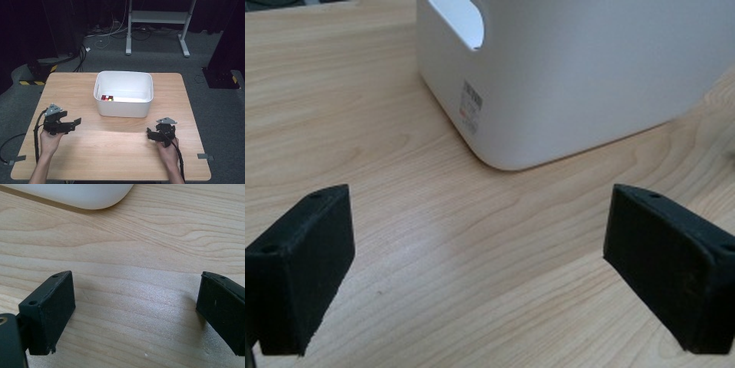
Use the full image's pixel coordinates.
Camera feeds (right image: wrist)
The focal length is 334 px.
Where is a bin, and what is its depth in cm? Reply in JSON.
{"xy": [582, 75], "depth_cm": 19.4}
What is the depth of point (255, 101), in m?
0.28
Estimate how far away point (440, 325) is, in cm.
19.4
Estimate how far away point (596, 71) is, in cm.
19.6
